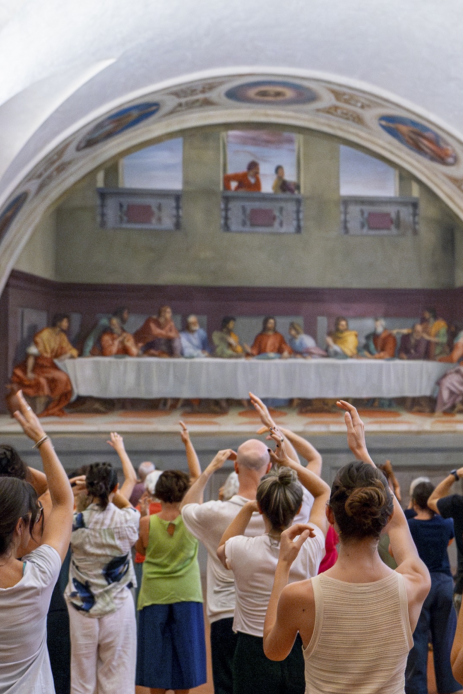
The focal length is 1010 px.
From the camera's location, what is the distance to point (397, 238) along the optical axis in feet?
52.8

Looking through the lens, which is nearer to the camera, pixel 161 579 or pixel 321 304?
pixel 161 579

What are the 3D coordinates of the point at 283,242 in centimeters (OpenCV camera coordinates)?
(83, -164, 1588)

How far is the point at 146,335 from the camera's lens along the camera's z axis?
15411 mm

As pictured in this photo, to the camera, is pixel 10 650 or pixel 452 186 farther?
pixel 452 186

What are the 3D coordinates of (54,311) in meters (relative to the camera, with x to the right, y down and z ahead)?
(-2.68, -0.54, 15.33)

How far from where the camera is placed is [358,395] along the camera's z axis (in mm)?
15663

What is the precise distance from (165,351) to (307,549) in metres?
11.6

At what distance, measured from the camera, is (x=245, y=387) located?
15.4 m

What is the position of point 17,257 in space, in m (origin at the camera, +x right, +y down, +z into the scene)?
(-3.15, -1.32, 14.92)

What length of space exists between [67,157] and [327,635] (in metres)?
12.5

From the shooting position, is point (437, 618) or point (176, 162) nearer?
point (437, 618)

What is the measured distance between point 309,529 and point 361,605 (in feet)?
0.83

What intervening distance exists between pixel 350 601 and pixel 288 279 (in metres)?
13.1

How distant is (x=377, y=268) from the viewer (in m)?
16.0

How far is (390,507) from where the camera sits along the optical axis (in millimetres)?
2916

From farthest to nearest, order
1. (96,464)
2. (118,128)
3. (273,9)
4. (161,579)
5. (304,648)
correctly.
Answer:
(118,128) → (273,9) → (161,579) → (96,464) → (304,648)

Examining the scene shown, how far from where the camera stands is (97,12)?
33.3 feet

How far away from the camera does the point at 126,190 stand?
15598 mm

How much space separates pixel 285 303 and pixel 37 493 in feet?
39.5

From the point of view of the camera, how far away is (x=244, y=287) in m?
15.7

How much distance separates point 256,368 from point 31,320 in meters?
3.46

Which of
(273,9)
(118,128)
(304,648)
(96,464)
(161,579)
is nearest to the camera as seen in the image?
(304,648)
